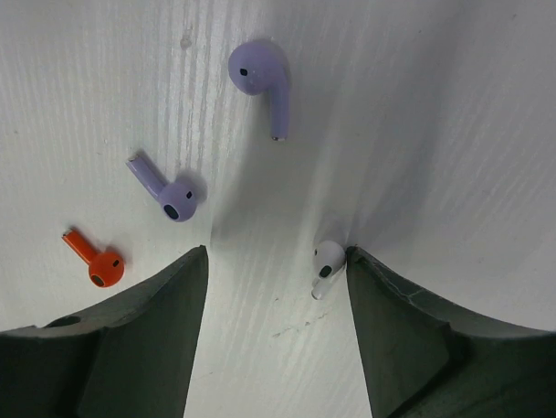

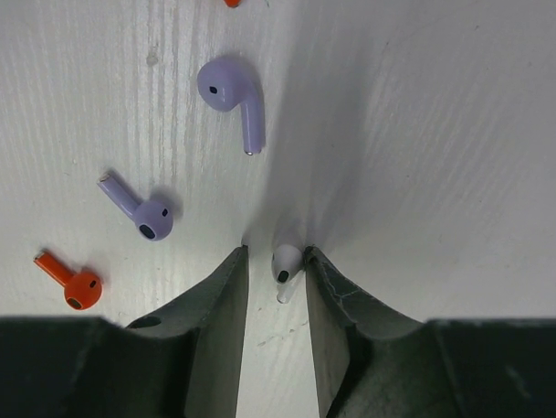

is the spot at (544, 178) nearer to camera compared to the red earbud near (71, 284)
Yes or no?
Yes

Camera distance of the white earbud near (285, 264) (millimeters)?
146 millimeters

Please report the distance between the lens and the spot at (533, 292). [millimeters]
155 millimeters

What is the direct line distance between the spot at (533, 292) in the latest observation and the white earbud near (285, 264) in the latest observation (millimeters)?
111 millimeters

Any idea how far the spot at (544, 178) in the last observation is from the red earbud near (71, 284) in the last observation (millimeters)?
195 millimeters

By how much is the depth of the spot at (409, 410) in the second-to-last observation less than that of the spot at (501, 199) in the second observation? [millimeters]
54 millimeters

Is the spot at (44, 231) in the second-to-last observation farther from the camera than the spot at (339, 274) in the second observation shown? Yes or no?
Yes

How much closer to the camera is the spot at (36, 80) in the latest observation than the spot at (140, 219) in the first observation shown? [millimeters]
36 millimeters

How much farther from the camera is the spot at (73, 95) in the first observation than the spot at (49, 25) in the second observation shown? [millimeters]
21 millimeters

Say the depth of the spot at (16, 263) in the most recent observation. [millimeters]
163 millimeters

